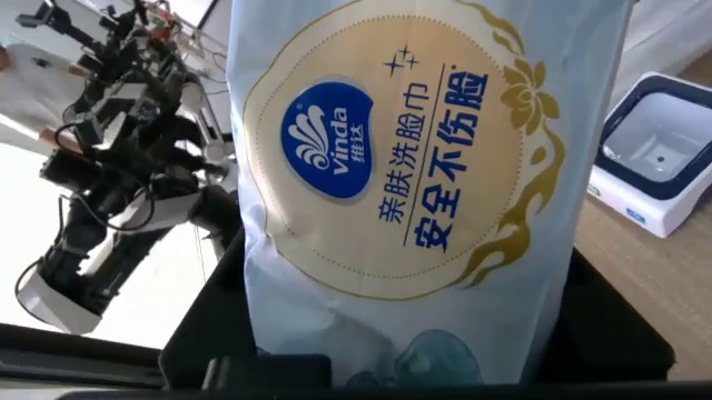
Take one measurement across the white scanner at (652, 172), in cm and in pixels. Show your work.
Actual span ≈ 13.1 cm
Opposite edges: (639, 224), (678, 78)
Span in the image = √((678 − 639)² + (224 − 78)²) = 151 px
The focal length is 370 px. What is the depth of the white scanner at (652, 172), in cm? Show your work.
Distance = focal length × actual span / span in the image = 370 × 13.1 / 151 = 32.1 cm
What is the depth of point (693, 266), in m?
0.316
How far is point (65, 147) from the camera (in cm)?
51.9
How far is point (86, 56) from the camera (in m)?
1.110
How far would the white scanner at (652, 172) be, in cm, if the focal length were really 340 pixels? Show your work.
Distance = focal length × actual span / span in the image = 340 × 13.1 / 151 = 29.5 cm
